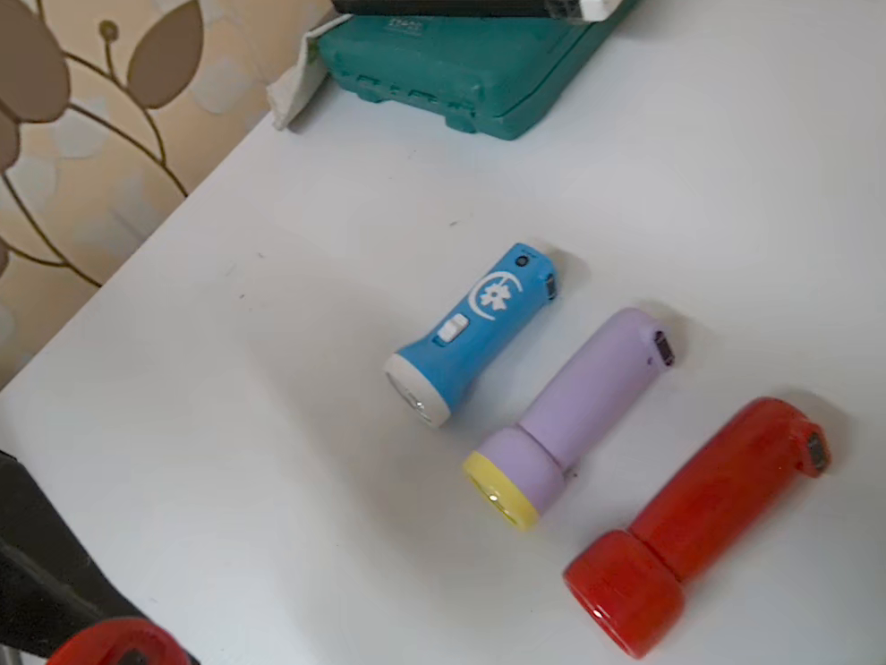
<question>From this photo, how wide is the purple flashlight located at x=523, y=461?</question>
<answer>I'd estimate 1.4 in.</answer>
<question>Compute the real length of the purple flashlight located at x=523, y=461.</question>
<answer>I'd say 4.8 in.</answer>
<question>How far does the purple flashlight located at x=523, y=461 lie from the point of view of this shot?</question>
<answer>I'd estimate 11.5 in.</answer>
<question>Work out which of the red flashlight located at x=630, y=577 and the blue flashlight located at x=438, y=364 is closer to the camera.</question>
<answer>I'd say the red flashlight.</answer>
